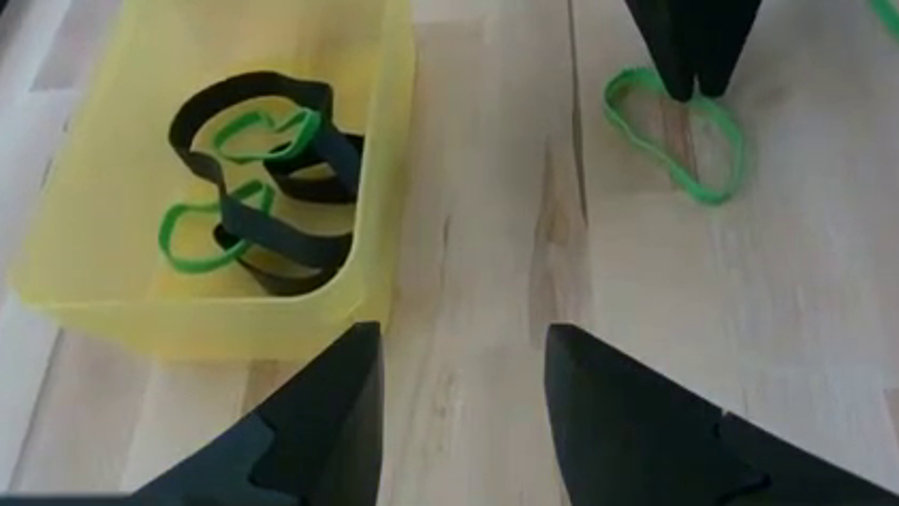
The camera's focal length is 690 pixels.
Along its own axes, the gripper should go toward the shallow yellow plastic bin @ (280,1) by seven centimetres left and five centimetres up.
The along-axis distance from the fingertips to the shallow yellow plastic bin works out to twenty-six centimetres.
